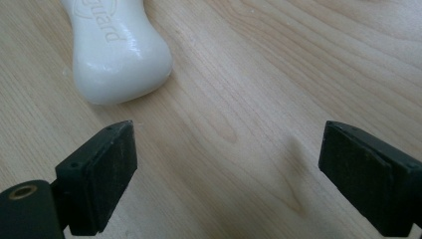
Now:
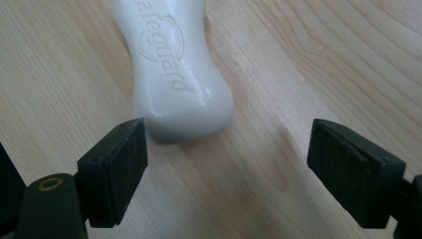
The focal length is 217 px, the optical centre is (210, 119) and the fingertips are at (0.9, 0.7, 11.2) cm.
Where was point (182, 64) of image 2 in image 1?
[115, 18]
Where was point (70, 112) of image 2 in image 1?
[17, 93]
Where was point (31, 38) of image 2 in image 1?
out of view
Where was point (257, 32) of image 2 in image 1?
[195, 4]
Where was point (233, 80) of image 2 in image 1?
[176, 46]
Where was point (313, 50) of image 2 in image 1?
[246, 13]
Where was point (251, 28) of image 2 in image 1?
[190, 1]
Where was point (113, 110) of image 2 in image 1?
[62, 86]
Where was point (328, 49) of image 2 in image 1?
[260, 11]
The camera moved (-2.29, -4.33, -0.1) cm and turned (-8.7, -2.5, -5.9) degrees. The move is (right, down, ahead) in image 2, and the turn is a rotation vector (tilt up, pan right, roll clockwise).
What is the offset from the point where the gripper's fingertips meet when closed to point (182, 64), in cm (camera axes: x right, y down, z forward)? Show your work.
Same point in image 1: (115, 18)
Lens distortion: small
With the camera's turn undone = (115, 18) rotated by (8.7, 2.5, 5.9) degrees = (131, -33)
Parallax in y = -33 - 64 = -97 px
Pixels from centre = -33 - 119 = -152 px
Depth = (focal length × move down - pixels from centre × move ahead) / parallax = (217 × (-4.33) - (-152) × (-0.1)) / (-97) = (-939.61 - 15.2) / (-97) = -954.81 / (-97) = 9.8 cm
Right of the camera = (x - centre x) × depth / focal length = (182 - 210) × 9.8 / 217 = -1.3 cm
Down from the camera = (y - centre y) × depth / focal length = (64 - 119) × 9.8 / 217 = -2.5 cm
Offset = (right, down, depth) - fingertips = (-1.3, -2.5, 9.8) - (0.9, 0.7, 11.2) = (-2.2, -3.2, -1.4) cm
Between the fingers? no
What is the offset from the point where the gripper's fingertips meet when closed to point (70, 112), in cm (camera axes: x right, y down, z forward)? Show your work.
Same point in image 1: (17, 93)
Lens distortion: small
With the camera's turn undone = (17, 93) rotated by (8.7, 2.5, 5.9) degrees = (32, 41)
Parallax in y = 41 - 112 = -71 px
Pixels from centre = 41 - 119 = -78 px
Depth = (focal length × move down - pixels from centre × move ahead) / parallax = (217 × (-4.33) - (-78) × (-0.1)) / (-71) = (-939.61 - 7.8) / (-71) = -947.41 / (-71) = 13.3 cm
Right of the camera ≈ -8.7 cm
Down from the camera ≈ -0.4 cm
Offset = (right, down, depth) - fingertips = (-8.7, -0.4, 13.3) - (0.9, 0.7, 11.2) = (-9.6, -1.1, 2.1) cm
Between the fingers? no
